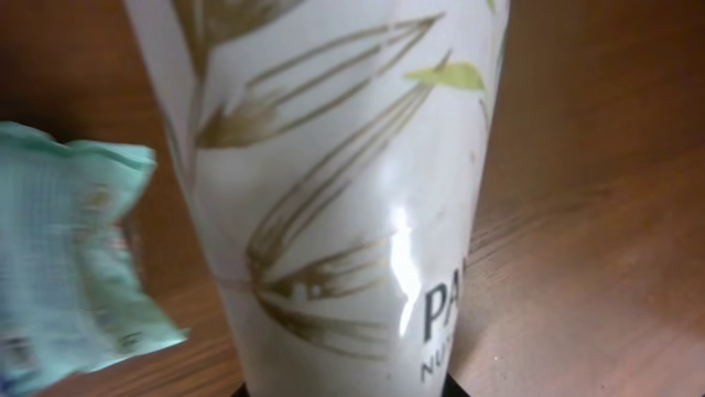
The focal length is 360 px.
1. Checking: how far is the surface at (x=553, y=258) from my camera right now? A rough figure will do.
Roughly 13 inches from the viewpoint.
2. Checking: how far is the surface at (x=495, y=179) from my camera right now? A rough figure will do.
Roughly 12 inches from the viewpoint.
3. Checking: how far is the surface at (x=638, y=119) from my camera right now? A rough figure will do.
Roughly 15 inches from the viewpoint.
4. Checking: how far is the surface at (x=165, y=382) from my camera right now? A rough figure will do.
Roughly 8 inches from the viewpoint.
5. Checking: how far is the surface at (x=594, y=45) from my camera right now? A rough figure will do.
Roughly 13 inches from the viewpoint.
